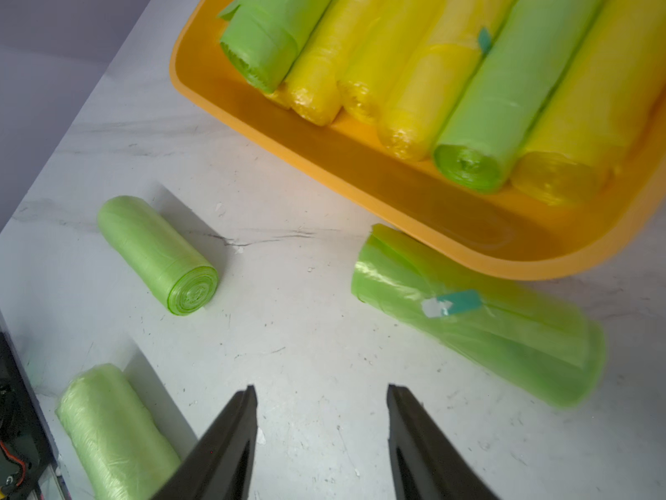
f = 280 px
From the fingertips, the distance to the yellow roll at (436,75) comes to 194 millimetres.
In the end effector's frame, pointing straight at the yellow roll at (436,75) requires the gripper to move up.
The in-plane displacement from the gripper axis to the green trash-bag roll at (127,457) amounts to 146 millimetres to the left and 141 millimetres down.
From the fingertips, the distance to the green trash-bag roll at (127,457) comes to 212 millimetres.
